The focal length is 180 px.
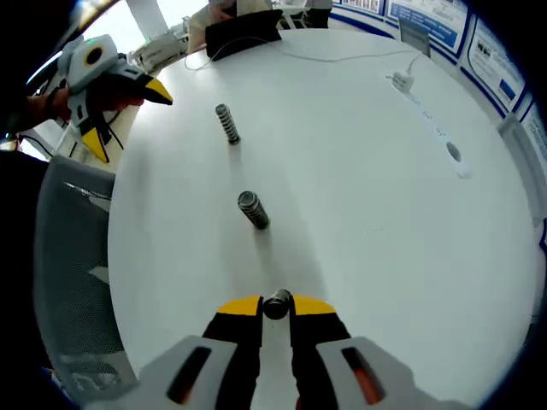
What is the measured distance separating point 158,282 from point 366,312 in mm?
222

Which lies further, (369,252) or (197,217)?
(197,217)

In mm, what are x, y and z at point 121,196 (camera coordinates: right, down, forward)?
(-254, -25, 213)

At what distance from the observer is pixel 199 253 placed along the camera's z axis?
17.1cm

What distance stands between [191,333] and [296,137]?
0.839 ft

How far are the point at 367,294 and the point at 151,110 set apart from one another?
51.0 centimetres

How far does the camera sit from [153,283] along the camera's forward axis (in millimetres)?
164

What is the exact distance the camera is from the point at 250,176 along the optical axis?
19.5 centimetres

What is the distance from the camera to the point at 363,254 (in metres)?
0.15

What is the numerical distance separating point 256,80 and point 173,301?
0.37 m

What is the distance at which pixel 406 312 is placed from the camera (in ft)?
0.42

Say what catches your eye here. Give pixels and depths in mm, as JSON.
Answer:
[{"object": "small steel coil spring", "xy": [277, 304], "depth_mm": 102}]

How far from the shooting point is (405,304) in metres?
0.13

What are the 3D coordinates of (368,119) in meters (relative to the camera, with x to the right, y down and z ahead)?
(0.132, -0.134, 0.210)

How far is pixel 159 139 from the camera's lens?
243 millimetres

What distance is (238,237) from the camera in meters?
0.17
